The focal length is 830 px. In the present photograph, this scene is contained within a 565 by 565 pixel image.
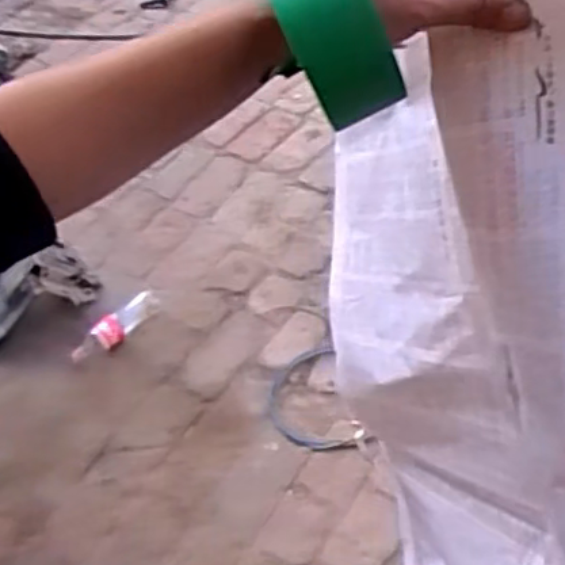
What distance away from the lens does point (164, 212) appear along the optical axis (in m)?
2.186

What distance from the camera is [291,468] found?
1.658 m

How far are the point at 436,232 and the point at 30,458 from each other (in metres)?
1.262

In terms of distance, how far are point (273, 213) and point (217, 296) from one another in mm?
285

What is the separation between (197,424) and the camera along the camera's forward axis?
1.740 metres

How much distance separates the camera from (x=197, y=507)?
161.9 centimetres

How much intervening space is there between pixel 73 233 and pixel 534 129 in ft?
6.186

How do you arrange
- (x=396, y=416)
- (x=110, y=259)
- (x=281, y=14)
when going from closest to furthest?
(x=281, y=14) → (x=396, y=416) → (x=110, y=259)

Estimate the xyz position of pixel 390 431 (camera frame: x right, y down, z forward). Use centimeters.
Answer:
(10.4, 14.2, 80.3)

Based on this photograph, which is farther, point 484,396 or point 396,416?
point 396,416

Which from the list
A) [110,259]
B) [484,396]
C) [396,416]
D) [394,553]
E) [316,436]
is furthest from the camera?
[110,259]

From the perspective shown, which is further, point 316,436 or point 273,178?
point 273,178

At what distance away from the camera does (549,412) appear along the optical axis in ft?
1.431

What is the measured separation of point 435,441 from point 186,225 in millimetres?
1479

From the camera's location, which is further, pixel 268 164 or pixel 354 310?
pixel 268 164

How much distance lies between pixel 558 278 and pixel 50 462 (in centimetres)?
143.2

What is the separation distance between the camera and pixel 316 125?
2.301m

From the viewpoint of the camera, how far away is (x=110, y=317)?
188.0 centimetres

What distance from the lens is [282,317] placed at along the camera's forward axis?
1915mm

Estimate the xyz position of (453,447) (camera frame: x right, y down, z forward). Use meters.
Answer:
(0.147, 0.142, 0.724)

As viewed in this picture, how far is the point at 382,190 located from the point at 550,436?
0.363m

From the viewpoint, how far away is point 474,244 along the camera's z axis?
47.3cm

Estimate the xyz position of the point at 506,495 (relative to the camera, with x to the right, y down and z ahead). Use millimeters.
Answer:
(179, 170, 674)
